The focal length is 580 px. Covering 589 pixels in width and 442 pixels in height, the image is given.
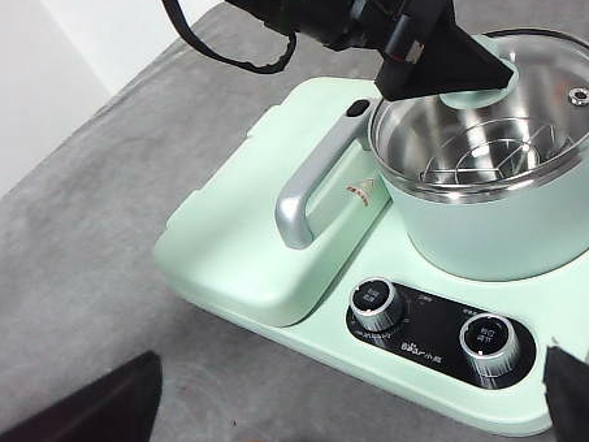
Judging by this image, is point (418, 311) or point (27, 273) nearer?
point (418, 311)

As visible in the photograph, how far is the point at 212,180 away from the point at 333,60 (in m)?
0.329

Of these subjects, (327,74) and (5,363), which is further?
(327,74)

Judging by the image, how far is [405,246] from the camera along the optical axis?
1.443 feet

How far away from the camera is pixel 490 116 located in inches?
15.01

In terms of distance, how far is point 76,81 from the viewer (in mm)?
1642

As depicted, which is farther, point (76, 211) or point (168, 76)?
point (168, 76)

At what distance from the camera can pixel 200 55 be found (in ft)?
3.199

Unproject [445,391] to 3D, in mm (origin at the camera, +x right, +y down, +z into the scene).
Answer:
(92, 104, 349)

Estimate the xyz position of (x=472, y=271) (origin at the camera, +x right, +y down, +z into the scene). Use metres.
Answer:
(0.120, 0.034, 0.385)

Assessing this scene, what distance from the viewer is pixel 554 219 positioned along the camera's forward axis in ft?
1.118

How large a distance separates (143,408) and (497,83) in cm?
30.6

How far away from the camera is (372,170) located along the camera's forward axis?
0.465 metres

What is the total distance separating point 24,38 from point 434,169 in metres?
1.413

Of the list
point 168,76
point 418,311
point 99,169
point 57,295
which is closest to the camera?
point 418,311

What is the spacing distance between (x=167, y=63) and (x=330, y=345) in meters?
0.732

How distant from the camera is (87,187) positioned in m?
0.816

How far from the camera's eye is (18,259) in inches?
29.91

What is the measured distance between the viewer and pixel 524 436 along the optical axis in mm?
332

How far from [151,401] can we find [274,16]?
0.262 m

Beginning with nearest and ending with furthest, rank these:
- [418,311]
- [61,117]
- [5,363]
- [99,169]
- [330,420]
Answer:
[418,311] → [330,420] → [5,363] → [99,169] → [61,117]

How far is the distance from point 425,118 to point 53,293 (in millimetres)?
474

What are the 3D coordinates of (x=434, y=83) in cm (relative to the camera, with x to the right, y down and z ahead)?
(8.6, -8.4, 35.4)
